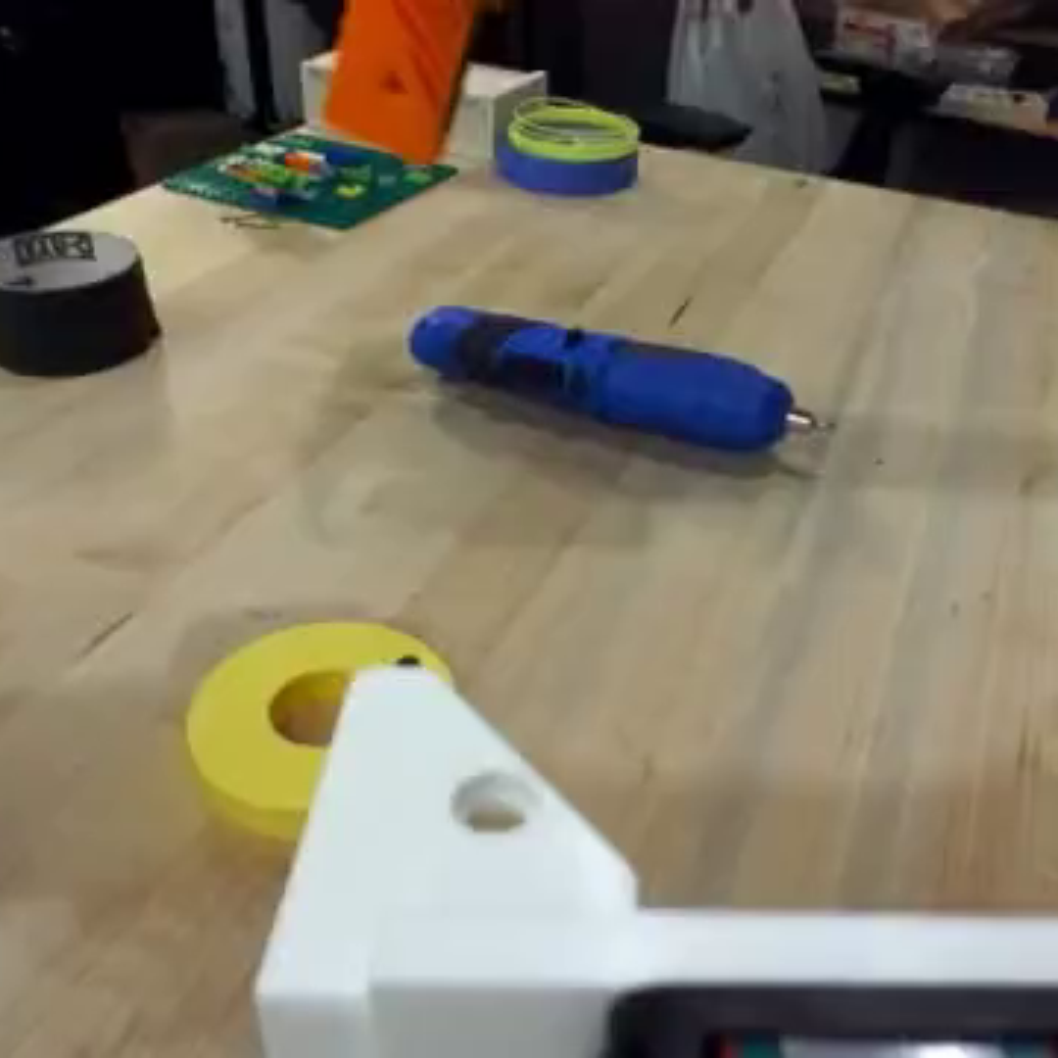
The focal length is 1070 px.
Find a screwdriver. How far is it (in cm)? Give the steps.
Position in the image: (686, 395)
Edge pixels: (413, 329), (818, 427)
Size in the image = sqrt((818 - 413)^2 + (427 - 329)^2) = 417 px
Actual size ≈ 22.3 cm
Distance from the camera = focal length * actual size / size in the image = 1070 * 22.3 / 417 = 57.2 cm
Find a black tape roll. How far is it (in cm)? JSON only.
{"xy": [60, 280], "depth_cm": 55.8}
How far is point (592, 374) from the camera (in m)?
0.541
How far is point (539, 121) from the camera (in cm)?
89.4
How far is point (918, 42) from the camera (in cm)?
170.2
